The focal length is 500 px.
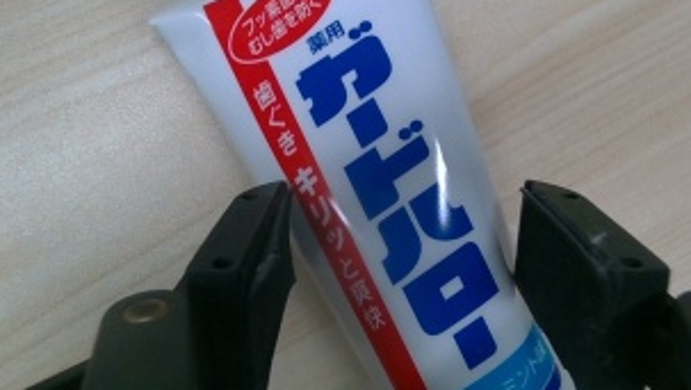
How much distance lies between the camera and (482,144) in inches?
5.11

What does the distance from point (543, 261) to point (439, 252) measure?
1.8 cm

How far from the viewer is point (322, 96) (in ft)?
0.29

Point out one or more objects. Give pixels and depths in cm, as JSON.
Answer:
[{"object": "white toothpaste tube", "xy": [388, 199], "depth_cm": 8.7}]

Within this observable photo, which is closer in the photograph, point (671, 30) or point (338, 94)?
point (338, 94)

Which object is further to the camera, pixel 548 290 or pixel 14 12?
pixel 14 12

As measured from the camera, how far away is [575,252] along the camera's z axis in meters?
0.07

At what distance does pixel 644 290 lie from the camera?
0.219ft

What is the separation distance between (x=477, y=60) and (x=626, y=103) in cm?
4.6

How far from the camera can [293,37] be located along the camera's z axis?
0.09 metres

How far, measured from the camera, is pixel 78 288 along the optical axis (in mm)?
117

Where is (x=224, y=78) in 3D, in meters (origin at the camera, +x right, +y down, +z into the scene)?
(-0.022, -0.021, 0.090)

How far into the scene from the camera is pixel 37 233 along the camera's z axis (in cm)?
11.5

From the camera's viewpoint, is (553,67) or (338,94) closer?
(338,94)

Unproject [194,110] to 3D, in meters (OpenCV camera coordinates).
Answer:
(-0.035, -0.020, 0.117)

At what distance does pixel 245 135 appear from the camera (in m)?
0.09

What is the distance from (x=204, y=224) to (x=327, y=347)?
45 millimetres

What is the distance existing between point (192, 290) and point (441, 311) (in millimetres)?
43
